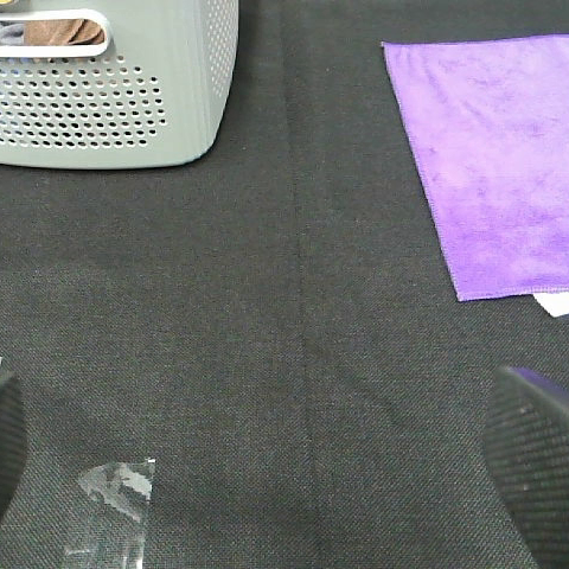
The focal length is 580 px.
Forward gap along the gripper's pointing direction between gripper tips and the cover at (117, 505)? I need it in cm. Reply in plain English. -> Moving straight along its axis, the tool tip reaches the level of the cover at (117, 505) after 15.9 cm.
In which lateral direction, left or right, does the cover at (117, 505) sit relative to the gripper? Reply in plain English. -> To center on the cover at (117, 505), the arm must translate left.
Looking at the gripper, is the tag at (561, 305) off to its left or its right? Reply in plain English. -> The side of the gripper that the tag at (561, 305) is on is the right.
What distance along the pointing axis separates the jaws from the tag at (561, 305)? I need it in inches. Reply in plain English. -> The remaining forward travel before the fingers are even with the tag at (561, 305) is 10.7 in.
